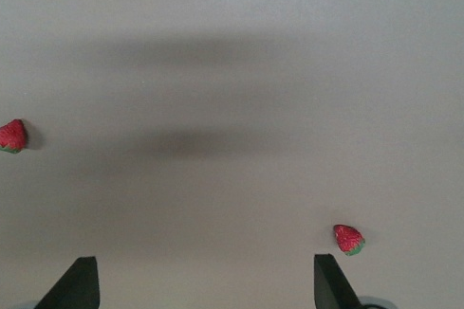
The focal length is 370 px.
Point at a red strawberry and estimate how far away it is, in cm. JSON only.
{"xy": [10, 137], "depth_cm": 40.2}
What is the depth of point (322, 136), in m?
0.41
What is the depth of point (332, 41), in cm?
37.4
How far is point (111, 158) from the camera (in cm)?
43.1
